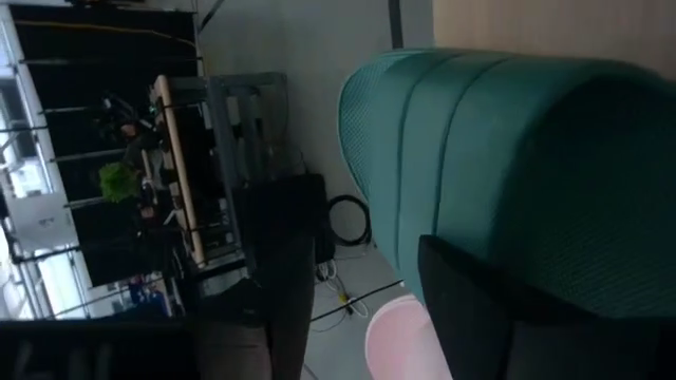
> How far away from the viewer does pixel <326, 41> sit in centimeters?
about 192cm
> Which one's nearer, pixel <458, 317> or pixel <387, 215>?
pixel <458, 317>
> Let me know the depth of pixel <574, 63>. Measure in centimeters.
about 9cm
> In this picture, how far from the camera is pixel <93, 76> in centimeters?
about 354cm
> How far from the camera would you say pixel <89, 133> is in centimeters?
about 353cm
